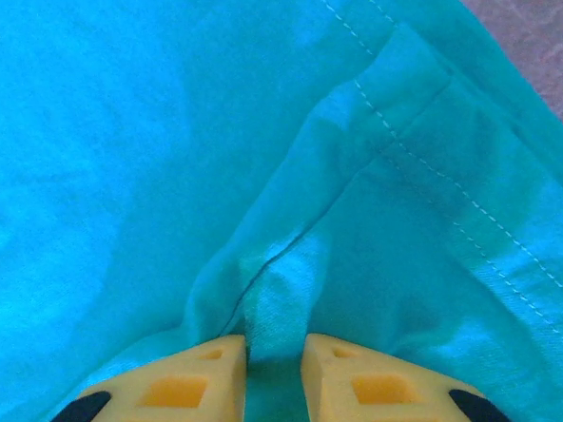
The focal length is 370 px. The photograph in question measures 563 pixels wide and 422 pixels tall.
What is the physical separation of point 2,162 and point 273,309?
0.260ft

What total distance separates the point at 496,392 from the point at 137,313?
8.9 cm

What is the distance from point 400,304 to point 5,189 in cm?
10.4

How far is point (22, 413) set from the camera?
105 millimetres

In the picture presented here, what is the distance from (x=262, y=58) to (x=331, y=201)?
3.6 centimetres

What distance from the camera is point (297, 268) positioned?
0.087 meters

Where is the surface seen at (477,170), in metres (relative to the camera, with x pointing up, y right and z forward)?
(0.009, 0.041, 0.079)

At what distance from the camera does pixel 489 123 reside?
7.6 cm

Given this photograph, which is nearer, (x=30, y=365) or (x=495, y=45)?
(x=495, y=45)

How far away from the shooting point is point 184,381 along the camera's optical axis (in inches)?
2.75

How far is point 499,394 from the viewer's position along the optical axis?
0.084 meters

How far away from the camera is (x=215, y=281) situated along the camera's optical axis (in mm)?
90

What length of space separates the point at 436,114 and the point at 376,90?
0.043ft

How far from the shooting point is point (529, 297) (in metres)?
0.081

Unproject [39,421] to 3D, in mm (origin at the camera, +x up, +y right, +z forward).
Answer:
(-61, -70, 105)

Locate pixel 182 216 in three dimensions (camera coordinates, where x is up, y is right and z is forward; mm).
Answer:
(-1, -25, 92)

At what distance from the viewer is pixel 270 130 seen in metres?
0.087

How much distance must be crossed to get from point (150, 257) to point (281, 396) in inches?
1.90

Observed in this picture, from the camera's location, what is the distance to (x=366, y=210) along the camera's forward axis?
8.5 cm

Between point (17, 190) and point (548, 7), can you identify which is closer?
point (548, 7)
